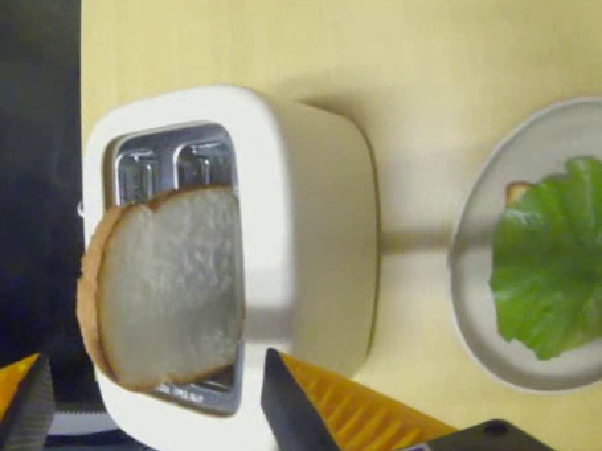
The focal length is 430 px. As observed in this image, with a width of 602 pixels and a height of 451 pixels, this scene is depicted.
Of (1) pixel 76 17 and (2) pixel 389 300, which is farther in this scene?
(1) pixel 76 17

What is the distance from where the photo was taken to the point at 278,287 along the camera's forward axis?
6.97 inches

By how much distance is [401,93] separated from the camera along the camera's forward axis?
1.027 feet

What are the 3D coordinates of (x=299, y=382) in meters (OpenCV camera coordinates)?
(0.003, 0.058, 0.134)

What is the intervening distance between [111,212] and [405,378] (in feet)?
0.968

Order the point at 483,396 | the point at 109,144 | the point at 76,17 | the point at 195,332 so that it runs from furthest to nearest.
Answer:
1. the point at 76,17
2. the point at 483,396
3. the point at 109,144
4. the point at 195,332

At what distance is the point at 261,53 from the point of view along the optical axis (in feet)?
1.155

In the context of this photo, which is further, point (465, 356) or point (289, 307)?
point (465, 356)

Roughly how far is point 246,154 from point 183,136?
35 millimetres

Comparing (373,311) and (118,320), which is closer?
(118,320)

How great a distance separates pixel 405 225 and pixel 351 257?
8.7 cm

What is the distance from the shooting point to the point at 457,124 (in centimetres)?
30.0

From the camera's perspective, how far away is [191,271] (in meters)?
0.169

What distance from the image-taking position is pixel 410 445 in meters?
0.096

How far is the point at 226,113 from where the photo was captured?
17.6 cm

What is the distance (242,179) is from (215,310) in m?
0.065

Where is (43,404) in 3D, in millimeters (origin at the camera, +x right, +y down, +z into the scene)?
(-78, 71, 113)

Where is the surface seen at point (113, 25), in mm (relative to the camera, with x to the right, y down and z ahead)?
(-201, -267, 415)

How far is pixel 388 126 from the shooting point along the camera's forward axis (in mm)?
321

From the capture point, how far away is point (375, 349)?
0.349 metres

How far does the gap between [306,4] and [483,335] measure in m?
0.327

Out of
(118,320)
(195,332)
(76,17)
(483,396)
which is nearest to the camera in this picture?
(118,320)

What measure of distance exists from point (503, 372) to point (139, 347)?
10.28 inches
